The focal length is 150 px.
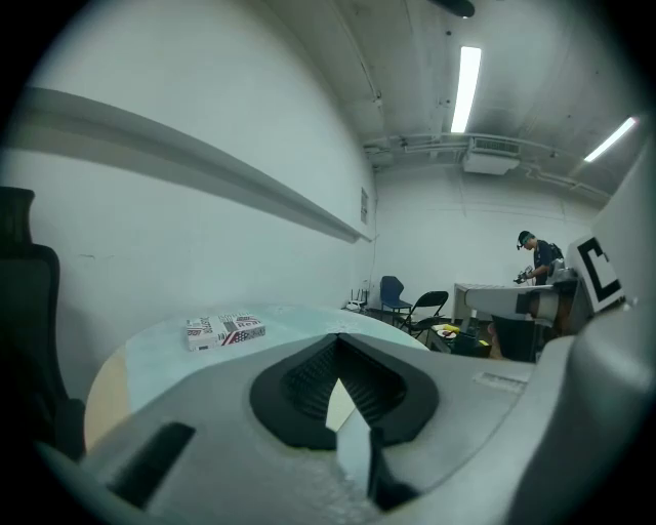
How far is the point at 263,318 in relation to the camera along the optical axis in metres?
0.66

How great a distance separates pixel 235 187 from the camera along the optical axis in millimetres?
774

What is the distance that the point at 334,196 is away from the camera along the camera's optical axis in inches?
59.01

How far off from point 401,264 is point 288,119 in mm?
2683

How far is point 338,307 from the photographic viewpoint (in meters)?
2.08

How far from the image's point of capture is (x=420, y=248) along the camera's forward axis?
8.430ft

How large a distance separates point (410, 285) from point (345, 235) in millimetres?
1553

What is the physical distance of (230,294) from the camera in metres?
0.79

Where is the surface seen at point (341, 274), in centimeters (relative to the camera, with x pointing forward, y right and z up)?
(210.0, 15.9, -18.2)

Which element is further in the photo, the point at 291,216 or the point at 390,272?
the point at 390,272

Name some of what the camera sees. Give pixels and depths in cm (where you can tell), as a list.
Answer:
- striped box (226, 329): 42.8 cm
- person (539, 260)

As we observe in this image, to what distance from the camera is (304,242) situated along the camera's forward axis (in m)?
1.39

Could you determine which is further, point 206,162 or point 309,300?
point 309,300

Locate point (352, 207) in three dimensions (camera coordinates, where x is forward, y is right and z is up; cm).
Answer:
(192.0, 28.2, 68.9)

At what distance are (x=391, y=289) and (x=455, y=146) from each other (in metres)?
2.68

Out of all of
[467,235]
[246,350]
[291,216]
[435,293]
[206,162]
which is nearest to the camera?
[246,350]

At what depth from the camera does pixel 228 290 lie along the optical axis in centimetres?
77.6

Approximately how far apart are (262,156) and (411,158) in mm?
3147
